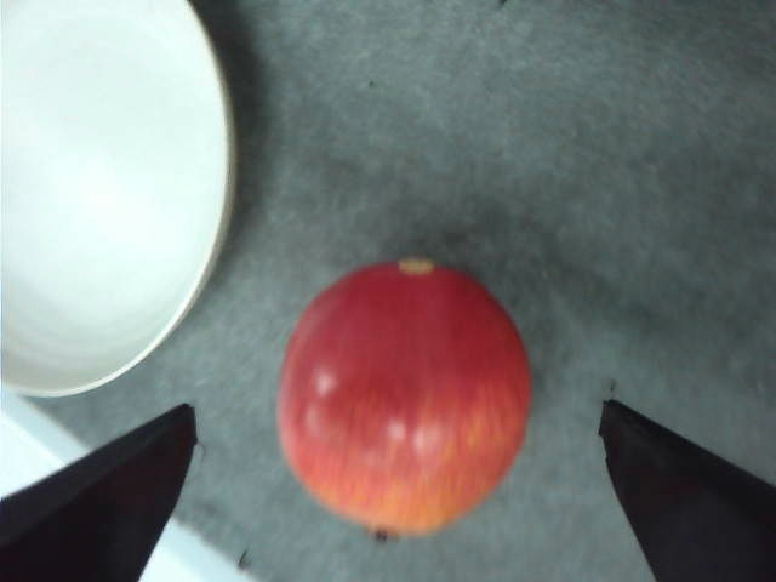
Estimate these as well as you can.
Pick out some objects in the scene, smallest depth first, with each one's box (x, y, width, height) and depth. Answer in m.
- red apple: [278, 259, 253, 276]; 0.138 m
- white bowl: [1, 0, 233, 395]; 0.254 m

